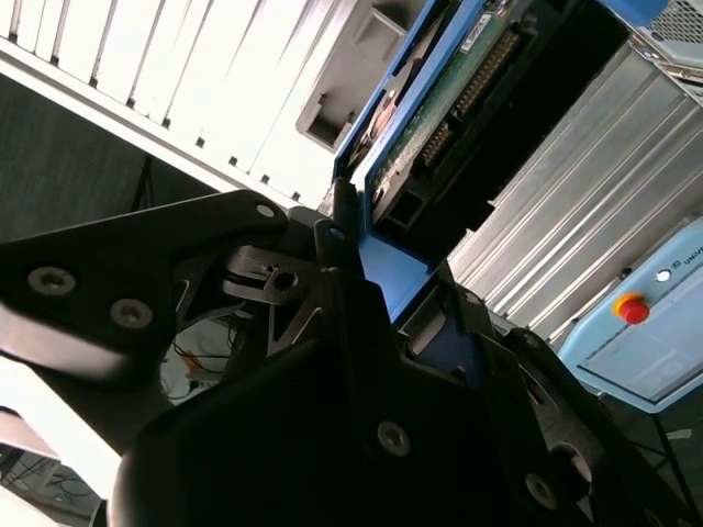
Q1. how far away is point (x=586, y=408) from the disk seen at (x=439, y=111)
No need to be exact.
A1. 8cm.

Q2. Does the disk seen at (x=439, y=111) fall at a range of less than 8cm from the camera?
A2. No.

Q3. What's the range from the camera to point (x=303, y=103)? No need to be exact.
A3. 45cm.

